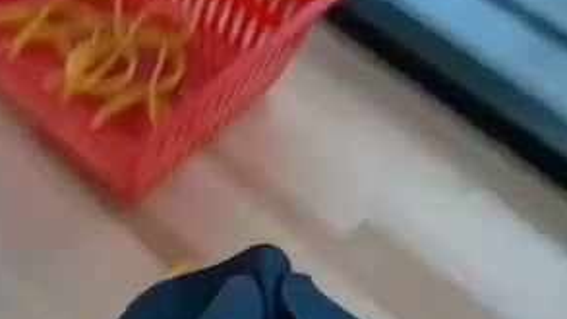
which is nearer, the surface at 564,167 or the surface at 206,302 Answer: Looks like the surface at 206,302.
which is nearer, the surface at 184,304 or the surface at 157,151 Answer: Looks like the surface at 184,304.
which is nearer, the surface at 204,234 or the surface at 240,18 Answer: Looks like the surface at 204,234.
6 cm: is the surface at 273,312 farther than that from the camera? Yes or no? Answer: Yes
Based on this photo, what's the distance between the surface at 273,312 and the surface at 564,167 in cm? Answer: Looks like 21.5 cm.
